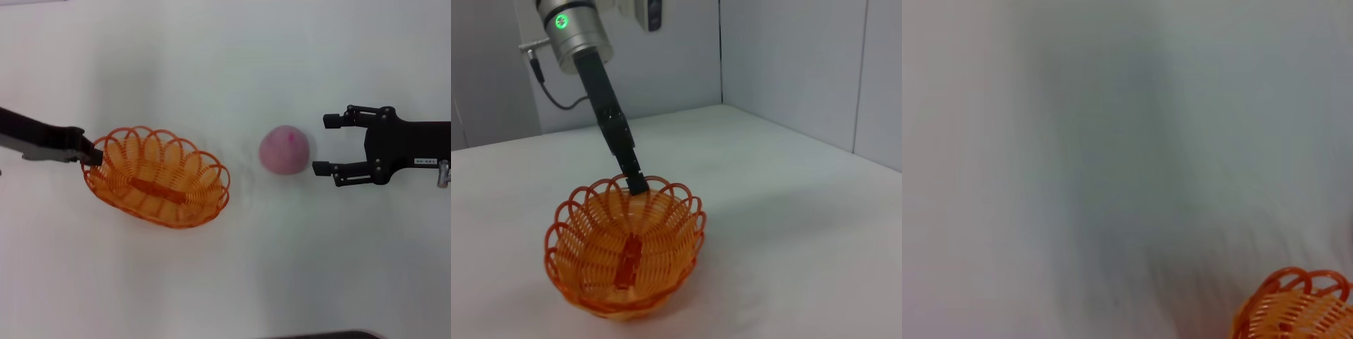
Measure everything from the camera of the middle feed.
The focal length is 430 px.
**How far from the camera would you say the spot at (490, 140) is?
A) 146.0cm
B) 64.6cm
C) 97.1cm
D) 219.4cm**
C) 97.1cm

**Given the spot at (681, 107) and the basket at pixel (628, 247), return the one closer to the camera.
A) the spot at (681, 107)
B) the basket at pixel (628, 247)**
B) the basket at pixel (628, 247)

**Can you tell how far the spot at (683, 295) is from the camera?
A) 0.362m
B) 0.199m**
A) 0.362m

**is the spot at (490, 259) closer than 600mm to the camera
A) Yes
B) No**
A) Yes

